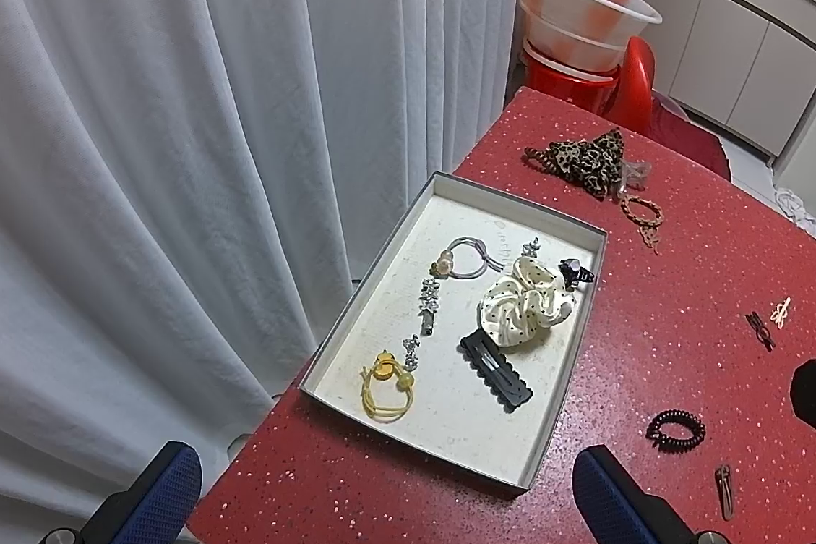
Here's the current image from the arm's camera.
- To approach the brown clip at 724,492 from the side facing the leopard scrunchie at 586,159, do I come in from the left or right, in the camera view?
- left
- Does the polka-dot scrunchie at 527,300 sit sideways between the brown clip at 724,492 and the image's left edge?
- yes
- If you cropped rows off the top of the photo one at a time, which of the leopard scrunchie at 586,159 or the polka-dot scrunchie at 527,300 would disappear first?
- the leopard scrunchie
